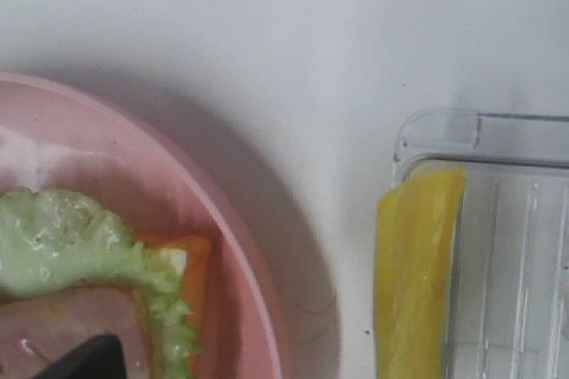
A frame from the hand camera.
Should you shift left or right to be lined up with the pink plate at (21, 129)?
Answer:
The pink plate at (21, 129) lies to the gripper's left.
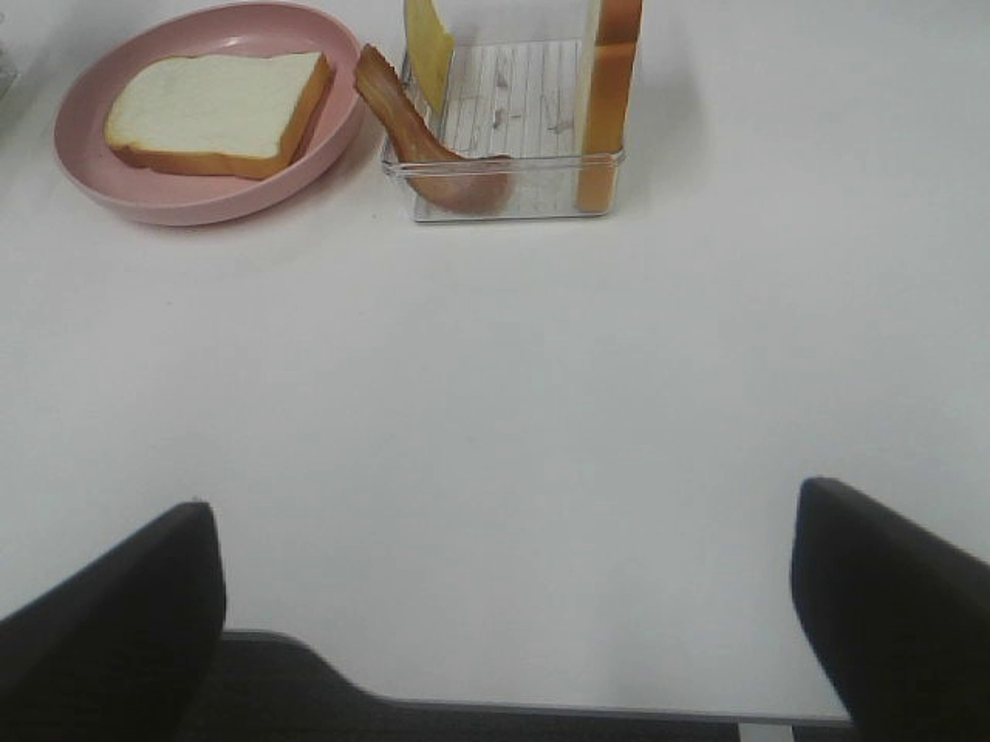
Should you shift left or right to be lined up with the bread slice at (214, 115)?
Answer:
The bread slice at (214, 115) lies to the gripper's left.
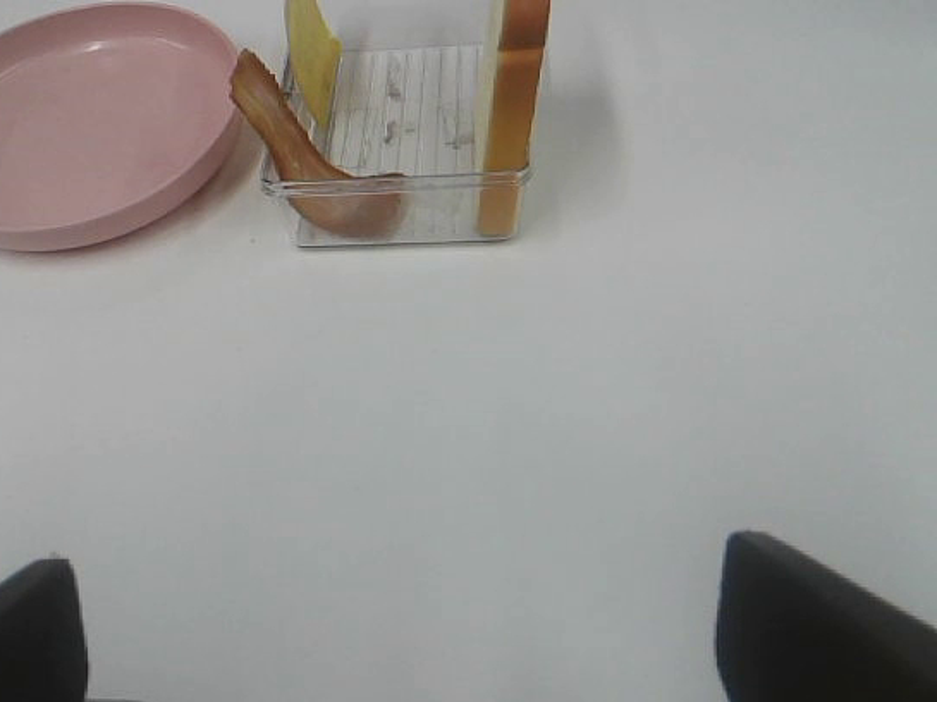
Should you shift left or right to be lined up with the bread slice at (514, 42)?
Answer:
The bread slice at (514, 42) lies to the gripper's right.
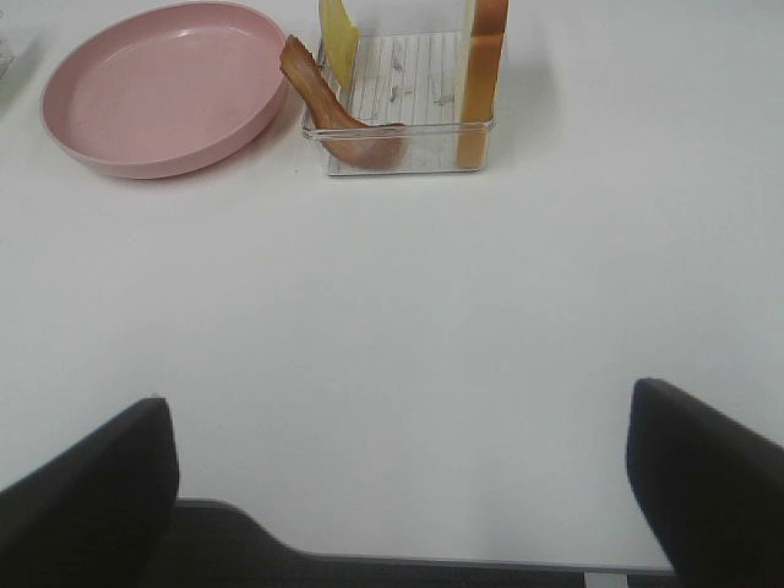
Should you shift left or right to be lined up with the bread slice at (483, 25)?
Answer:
The bread slice at (483, 25) lies to the gripper's right.
